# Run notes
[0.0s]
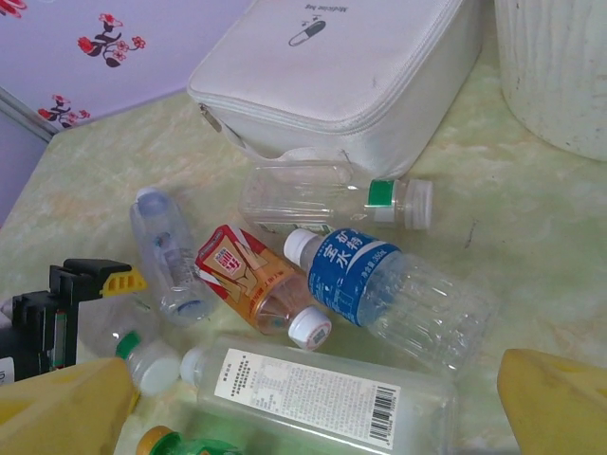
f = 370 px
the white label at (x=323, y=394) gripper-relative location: 0.01 m to the right, 0.11 m down, 0.09 m forward.
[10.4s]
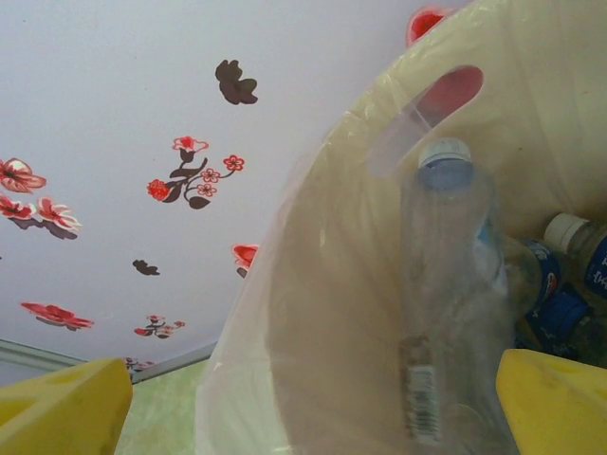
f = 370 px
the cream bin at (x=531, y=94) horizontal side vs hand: Right.
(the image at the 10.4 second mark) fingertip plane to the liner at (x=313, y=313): 0.09 m.
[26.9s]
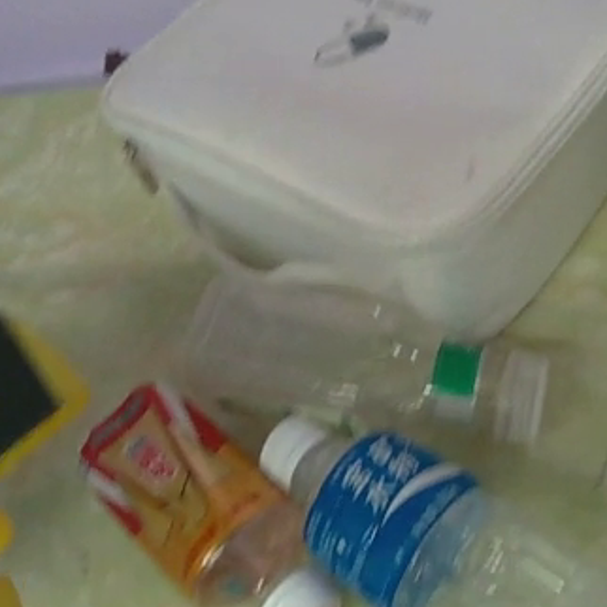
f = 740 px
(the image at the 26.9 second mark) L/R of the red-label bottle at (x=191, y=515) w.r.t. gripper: Left.
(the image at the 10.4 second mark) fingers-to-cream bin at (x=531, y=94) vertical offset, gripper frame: 0.05 m up.
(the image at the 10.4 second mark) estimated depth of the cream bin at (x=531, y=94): 0.22 m.
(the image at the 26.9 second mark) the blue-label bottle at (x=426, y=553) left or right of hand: Right.
